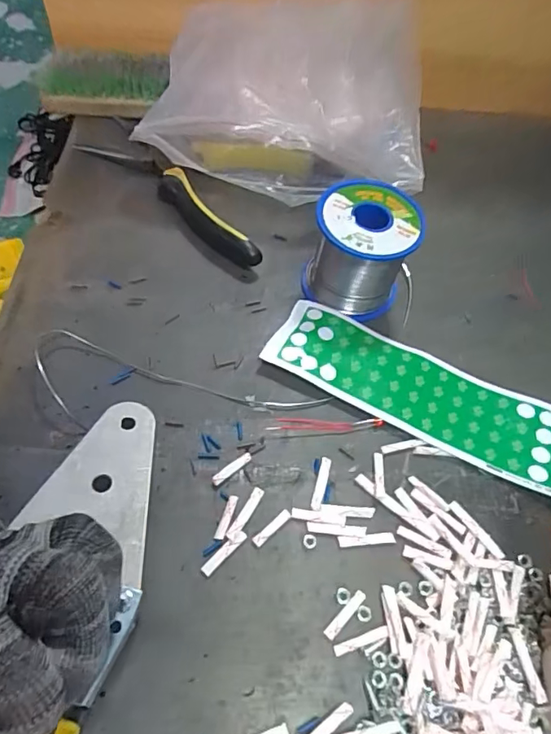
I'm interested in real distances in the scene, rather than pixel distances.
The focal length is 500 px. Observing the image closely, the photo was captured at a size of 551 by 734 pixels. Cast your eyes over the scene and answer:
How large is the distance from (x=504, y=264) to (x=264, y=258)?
0.600 feet

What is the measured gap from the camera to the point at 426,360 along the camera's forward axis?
1.071ft

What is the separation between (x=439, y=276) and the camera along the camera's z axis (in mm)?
373

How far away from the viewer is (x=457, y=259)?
0.387m

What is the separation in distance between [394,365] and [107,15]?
39.3cm

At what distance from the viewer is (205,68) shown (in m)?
0.356

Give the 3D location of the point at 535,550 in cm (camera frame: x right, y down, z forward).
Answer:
(13.7, 9.7, 26.9)

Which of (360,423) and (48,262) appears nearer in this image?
(360,423)

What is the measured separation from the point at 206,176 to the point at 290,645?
12.61 inches

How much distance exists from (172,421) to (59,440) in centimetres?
6.3

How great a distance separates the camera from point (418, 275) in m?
0.365

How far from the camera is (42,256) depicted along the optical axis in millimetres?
336

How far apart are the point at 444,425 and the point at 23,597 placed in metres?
0.236

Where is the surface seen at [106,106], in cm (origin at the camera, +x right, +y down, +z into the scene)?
(-14.4, -22.2, 42.2)

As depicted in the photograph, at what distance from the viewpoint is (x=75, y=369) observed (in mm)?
299

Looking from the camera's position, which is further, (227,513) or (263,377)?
(263,377)

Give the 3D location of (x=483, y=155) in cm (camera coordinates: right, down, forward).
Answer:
(19.2, -19.6, 47.0)

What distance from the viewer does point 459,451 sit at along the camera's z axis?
0.967 ft

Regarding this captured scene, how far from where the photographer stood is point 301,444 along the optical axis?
0.288 m

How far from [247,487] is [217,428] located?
39 mm

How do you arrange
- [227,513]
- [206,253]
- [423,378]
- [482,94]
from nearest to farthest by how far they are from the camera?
[227,513] < [423,378] < [206,253] < [482,94]

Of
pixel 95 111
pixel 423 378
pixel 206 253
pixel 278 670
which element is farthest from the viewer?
pixel 95 111

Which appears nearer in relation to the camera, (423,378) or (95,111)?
(423,378)
